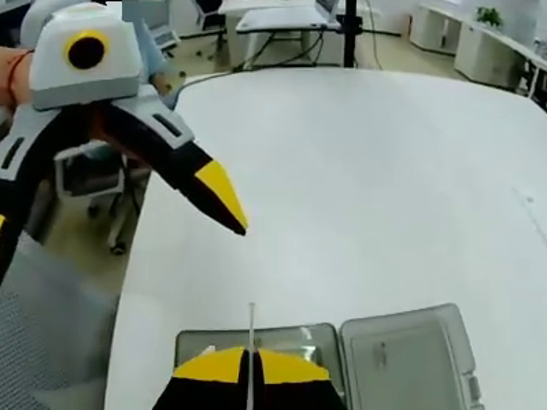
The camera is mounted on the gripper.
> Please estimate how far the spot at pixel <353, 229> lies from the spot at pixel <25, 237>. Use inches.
They're about 12.7 inches apart.
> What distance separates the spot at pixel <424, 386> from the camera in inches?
Its depth is about 6.7 inches.
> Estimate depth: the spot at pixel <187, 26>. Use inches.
The camera is 149.3 inches from the spot at pixel <187, 26>.
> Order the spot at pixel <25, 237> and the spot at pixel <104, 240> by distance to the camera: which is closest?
Should be the spot at pixel <25, 237>.
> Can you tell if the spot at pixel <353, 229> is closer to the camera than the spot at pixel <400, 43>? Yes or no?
Yes
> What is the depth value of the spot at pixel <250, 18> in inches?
I'd estimate 28.2 inches.
